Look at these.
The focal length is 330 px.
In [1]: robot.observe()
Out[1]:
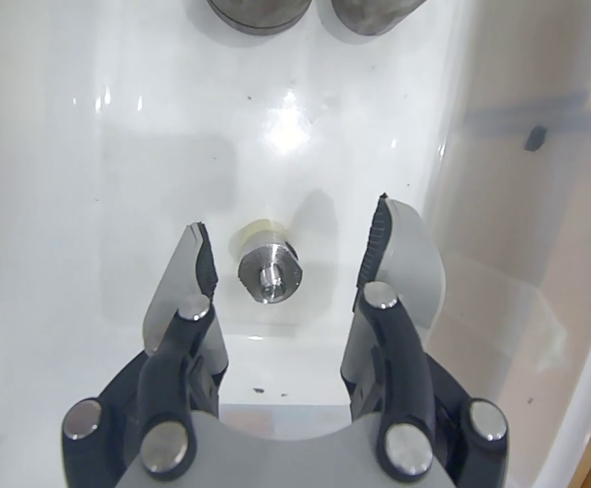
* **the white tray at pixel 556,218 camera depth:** 109 mm
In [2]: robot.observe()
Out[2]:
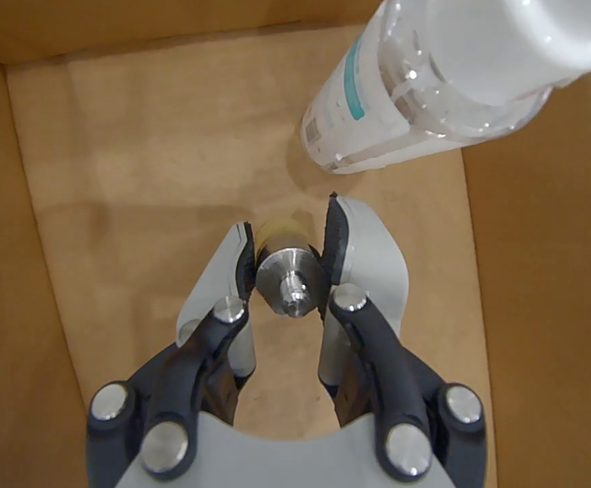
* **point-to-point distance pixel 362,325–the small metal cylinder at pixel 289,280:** 30 mm
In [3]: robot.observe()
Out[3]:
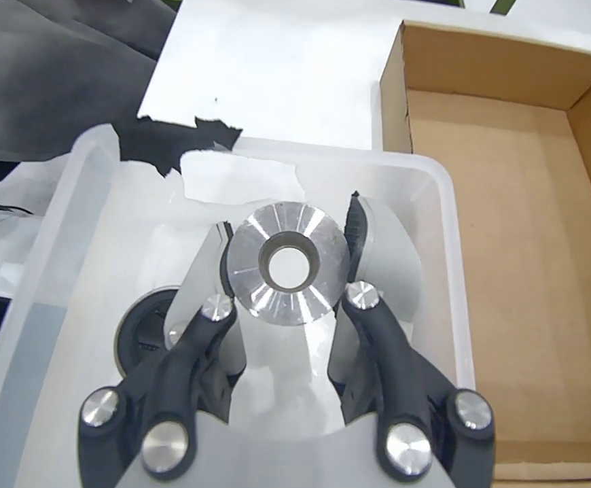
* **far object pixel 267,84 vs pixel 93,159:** Pixel 267,84
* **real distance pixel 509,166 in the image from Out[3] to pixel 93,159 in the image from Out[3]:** 329 mm
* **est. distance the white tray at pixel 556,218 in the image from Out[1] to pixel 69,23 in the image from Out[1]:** 209 mm
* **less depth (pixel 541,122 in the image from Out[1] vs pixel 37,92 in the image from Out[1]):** Pixel 541,122 in the image from Out[1]
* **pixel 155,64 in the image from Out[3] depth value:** 405 mm
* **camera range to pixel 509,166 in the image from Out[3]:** 287 mm
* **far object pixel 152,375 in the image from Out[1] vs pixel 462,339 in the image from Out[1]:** Pixel 462,339 in the image from Out[1]
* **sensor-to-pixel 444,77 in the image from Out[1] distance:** 158 mm
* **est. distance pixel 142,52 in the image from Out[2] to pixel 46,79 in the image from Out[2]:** 42 mm
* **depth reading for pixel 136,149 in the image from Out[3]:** 176 mm
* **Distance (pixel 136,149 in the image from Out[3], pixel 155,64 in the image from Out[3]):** 307 mm
